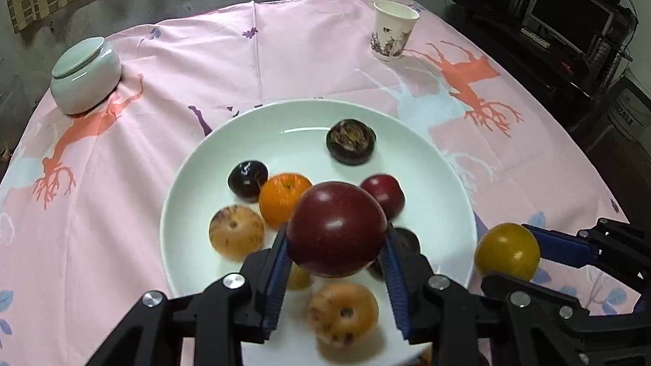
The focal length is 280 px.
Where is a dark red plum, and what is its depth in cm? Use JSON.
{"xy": [336, 229], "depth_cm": 9.7}
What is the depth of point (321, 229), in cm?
9.7
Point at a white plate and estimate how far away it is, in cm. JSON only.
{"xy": [431, 160], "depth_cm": 25.7}
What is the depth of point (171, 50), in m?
0.396
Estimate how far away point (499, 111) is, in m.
0.350
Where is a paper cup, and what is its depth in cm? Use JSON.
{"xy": [392, 31], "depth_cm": 38.0}
